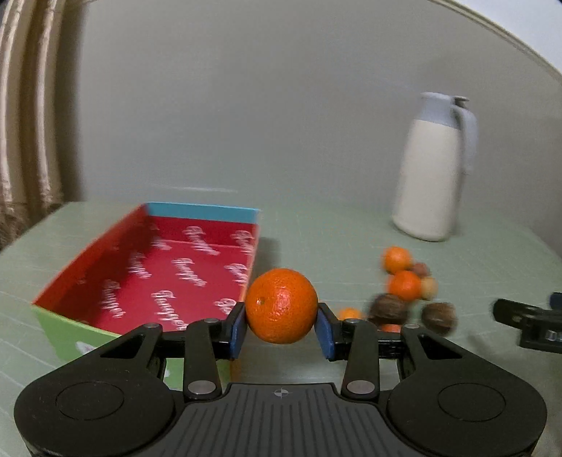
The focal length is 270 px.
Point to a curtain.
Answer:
(21, 102)

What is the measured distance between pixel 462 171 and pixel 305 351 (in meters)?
0.388

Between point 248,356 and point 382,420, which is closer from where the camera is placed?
point 382,420

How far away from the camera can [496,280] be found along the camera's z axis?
1.064 ft

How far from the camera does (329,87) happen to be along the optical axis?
46.1 cm

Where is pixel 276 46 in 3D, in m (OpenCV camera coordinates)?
(-0.008, -0.349, 0.429)

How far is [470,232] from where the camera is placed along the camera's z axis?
495 mm

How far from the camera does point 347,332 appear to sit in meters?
0.099

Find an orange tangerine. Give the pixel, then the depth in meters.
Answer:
(281, 306), 0.114 meters

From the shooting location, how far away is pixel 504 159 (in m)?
0.487

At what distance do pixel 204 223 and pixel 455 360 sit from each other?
32.5 cm

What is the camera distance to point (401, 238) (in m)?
0.439

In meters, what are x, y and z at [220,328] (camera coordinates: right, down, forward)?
(-0.024, 0.039, 0.099)

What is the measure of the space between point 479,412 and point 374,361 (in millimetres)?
37

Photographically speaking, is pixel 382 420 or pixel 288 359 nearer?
pixel 382 420

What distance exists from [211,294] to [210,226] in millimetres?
111

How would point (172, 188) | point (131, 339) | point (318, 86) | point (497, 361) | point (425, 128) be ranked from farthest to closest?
point (172, 188) > point (318, 86) > point (425, 128) > point (497, 361) > point (131, 339)

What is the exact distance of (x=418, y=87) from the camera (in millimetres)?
447

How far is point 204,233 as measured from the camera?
1.145ft
